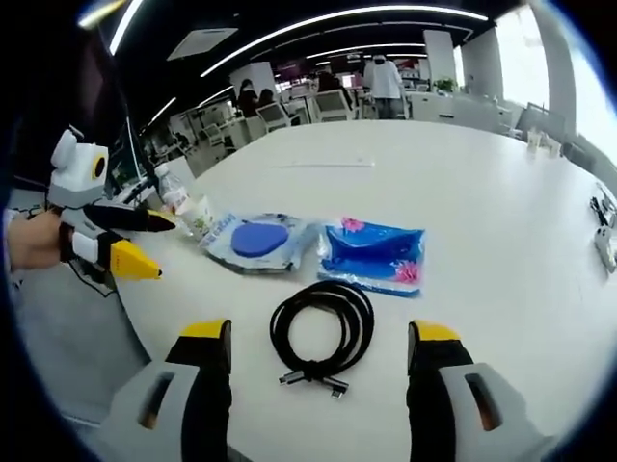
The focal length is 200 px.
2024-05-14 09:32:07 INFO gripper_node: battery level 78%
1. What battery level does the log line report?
78%
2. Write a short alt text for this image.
Gripper view of a white table with a coiled cable and soft packets in an office.
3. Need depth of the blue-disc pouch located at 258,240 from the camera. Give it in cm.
31.7 cm.
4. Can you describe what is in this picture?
A gripper with two yellow-tipped fingers is over a white table holding a coiled black cable and two blue packets, with another gripper held at the left and people in an office behind.
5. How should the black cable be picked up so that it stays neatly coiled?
Grip all its loops together gently.
